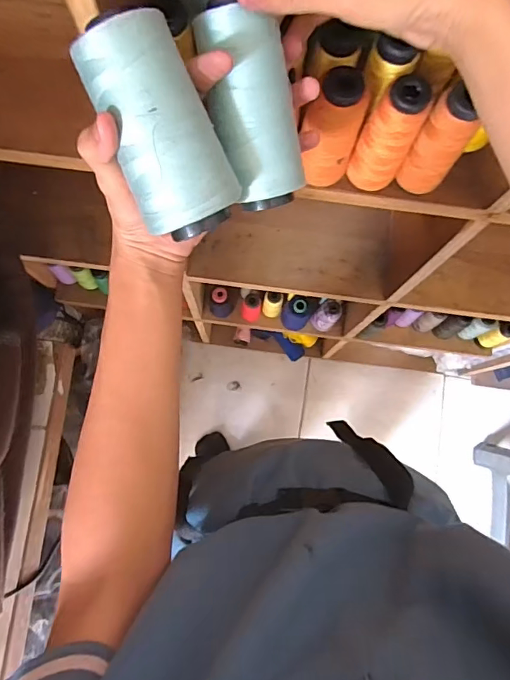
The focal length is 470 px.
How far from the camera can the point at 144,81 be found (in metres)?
0.23

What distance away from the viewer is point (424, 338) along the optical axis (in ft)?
3.58

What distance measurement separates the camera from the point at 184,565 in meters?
0.30

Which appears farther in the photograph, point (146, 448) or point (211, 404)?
point (211, 404)

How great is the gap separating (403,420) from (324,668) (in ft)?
4.18

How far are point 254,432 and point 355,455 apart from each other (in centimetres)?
96.1

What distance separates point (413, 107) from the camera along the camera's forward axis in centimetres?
34.6

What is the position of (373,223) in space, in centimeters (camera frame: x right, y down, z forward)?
(19.3, -19.0, 77.1)

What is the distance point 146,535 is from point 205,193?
218mm

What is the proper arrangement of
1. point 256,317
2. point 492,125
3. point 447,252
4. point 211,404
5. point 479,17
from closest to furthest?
point 479,17, point 492,125, point 447,252, point 256,317, point 211,404

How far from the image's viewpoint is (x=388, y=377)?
4.701 feet

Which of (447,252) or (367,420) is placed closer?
(447,252)

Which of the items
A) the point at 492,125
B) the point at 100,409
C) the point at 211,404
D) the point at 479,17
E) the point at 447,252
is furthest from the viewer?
the point at 211,404

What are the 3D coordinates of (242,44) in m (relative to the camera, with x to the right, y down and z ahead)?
(-0.007, -0.161, 0.253)

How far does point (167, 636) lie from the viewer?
9.85 inches

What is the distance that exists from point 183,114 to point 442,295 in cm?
63.2

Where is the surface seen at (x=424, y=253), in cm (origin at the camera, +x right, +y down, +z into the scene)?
(22.4, -11.4, 62.9)

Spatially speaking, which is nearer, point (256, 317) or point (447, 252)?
point (447, 252)

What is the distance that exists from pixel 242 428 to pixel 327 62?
44.27 inches

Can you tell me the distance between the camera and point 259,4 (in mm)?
238

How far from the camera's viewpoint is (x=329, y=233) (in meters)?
0.77

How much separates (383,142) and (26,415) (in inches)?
19.63

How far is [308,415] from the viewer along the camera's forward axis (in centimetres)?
140.4
